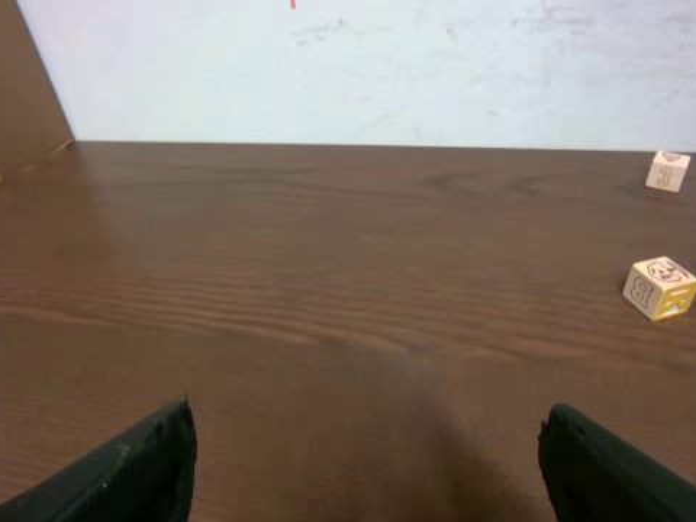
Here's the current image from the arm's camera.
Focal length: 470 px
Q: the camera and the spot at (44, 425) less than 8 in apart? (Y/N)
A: N
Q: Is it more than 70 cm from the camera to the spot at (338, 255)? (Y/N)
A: N
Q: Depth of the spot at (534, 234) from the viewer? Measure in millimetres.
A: 413 mm
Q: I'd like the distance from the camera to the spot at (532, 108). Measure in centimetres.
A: 53.2 cm
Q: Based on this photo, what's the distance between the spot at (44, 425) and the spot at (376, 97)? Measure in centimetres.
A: 45.9 cm
